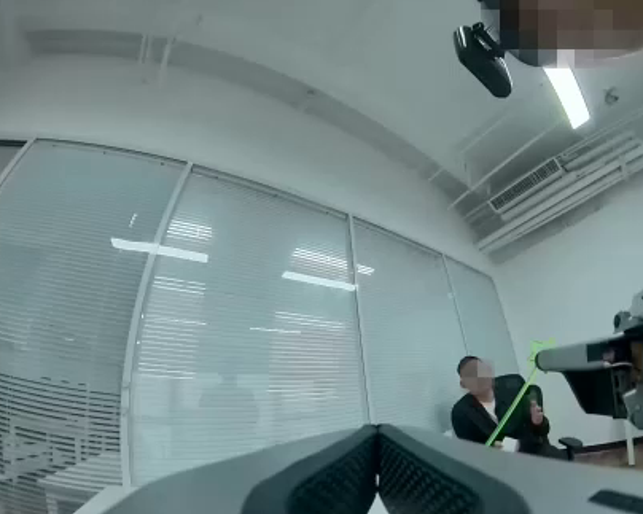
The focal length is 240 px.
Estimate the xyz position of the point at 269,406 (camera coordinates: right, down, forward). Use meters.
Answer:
(-0.239, 0.608, 0.888)

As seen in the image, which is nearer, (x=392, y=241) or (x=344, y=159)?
(x=392, y=241)

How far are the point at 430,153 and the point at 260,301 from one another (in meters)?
2.14

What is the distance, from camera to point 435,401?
1.22m

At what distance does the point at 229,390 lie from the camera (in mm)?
862

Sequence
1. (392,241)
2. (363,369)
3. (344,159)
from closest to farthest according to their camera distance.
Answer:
(363,369) → (392,241) → (344,159)

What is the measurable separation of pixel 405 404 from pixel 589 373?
123.2 centimetres

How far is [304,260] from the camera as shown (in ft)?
4.41

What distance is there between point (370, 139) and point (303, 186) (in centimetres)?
114.0

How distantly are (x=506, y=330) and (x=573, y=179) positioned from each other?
1.79 m

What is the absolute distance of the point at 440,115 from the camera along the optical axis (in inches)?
76.57

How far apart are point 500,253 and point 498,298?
614 millimetres

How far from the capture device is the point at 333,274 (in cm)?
138.6

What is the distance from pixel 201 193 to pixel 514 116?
8.772ft

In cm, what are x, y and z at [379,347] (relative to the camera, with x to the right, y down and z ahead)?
(32.0, 51.2, 126.1)

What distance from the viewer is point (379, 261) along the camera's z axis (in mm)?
1603

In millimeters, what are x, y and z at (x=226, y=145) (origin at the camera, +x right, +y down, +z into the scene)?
(-588, -688, 1461)

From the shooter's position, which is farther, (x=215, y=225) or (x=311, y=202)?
(x=311, y=202)

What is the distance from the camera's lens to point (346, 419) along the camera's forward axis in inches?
38.61

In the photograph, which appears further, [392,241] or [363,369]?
[392,241]

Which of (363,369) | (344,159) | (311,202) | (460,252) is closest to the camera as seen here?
(363,369)

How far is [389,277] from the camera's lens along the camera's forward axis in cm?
157.4

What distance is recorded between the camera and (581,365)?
0.15 meters
